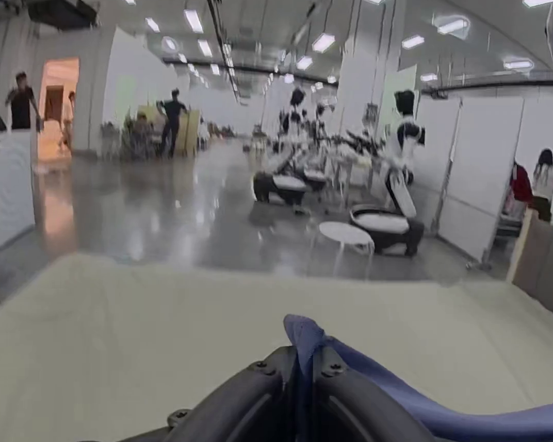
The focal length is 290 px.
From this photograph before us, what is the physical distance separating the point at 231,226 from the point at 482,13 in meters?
8.023

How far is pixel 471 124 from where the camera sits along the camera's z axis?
275.2cm

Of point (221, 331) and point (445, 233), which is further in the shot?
point (445, 233)

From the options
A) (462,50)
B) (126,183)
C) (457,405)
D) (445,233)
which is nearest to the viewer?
(457,405)

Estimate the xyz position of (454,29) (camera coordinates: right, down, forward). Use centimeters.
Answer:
(474.3, -537.7, 591.8)

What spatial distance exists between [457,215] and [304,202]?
7.208 ft

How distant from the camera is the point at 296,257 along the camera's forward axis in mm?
2386

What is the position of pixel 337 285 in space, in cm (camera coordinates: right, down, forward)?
(21.3, 23.1, 100.9)

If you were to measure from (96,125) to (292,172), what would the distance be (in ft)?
16.041

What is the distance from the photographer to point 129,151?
19.810 ft

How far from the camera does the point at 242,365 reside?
1.928ft

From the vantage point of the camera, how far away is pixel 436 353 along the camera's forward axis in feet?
2.160

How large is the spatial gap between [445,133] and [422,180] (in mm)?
774

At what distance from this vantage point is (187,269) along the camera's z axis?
38.90 inches

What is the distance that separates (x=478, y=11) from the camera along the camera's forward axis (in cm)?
492.1

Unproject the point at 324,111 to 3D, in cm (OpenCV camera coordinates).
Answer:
(84.4, -200.8, 506.3)

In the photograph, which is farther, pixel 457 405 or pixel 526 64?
pixel 526 64

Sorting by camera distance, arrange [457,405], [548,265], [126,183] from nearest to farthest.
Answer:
[457,405] → [548,265] → [126,183]

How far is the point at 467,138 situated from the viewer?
9.269 ft

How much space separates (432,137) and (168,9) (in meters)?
7.481

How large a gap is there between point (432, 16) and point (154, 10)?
24.812 ft

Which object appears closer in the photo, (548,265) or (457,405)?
(457,405)

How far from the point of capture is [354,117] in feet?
18.906
